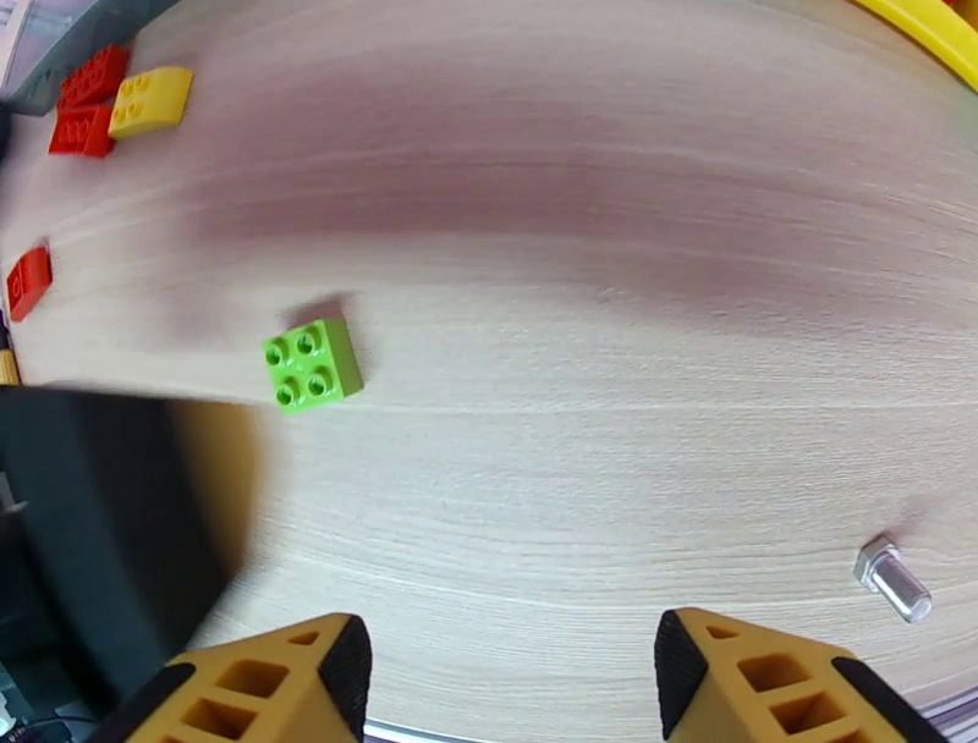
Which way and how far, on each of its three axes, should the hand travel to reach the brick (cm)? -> 7.5 to the left, then 0.5 up, then 11.5 forward
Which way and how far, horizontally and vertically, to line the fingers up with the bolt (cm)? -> 16.6 to the right, then 6.3 down
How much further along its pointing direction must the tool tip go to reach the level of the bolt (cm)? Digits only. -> 4.2
